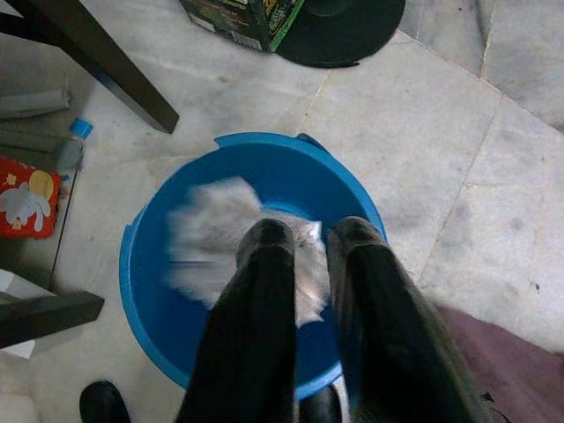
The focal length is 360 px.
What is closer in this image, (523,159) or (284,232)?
(284,232)

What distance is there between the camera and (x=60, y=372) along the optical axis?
0.593 metres

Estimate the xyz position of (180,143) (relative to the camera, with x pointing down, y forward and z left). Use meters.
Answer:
(-0.112, 0.637, 0.183)

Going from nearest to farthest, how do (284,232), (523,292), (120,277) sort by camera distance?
(284,232), (120,277), (523,292)

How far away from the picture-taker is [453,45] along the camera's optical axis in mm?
645

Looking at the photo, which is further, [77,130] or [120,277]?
[77,130]

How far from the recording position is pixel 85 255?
2.042 ft

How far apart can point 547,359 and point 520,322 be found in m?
0.060

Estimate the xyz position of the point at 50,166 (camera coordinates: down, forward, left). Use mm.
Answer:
(-72, 645, 421)

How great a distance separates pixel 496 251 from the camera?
1.967ft

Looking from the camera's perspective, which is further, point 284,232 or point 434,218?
point 434,218

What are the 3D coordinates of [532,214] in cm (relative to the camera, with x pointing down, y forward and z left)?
(1.5, 60.4, -42.7)

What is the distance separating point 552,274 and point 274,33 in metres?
0.615

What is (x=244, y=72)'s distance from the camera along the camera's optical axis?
2.104 ft

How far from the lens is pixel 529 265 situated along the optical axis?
59.4 cm

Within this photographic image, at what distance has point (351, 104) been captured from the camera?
2.074 feet

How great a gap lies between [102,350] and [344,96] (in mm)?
601

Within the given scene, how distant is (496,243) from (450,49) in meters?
0.355

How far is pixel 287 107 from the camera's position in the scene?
0.634m

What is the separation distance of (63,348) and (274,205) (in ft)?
1.416

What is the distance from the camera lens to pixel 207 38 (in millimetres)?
647

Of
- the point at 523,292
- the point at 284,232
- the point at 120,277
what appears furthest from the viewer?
the point at 523,292

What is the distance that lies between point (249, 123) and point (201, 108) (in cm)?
9.2
